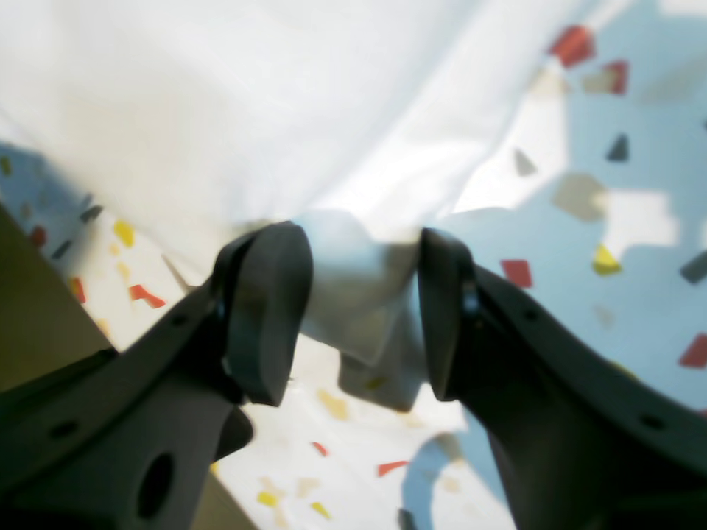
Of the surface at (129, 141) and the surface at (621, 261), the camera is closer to the surface at (621, 261).
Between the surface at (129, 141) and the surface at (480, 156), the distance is 13.4 centimetres.
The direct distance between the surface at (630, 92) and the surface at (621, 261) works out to 4.3 centimetres.
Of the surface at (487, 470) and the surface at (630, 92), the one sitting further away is the surface at (487, 470).
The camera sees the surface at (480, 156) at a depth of 11.7 centimetres.
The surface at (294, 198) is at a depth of 14.1 centimetres.
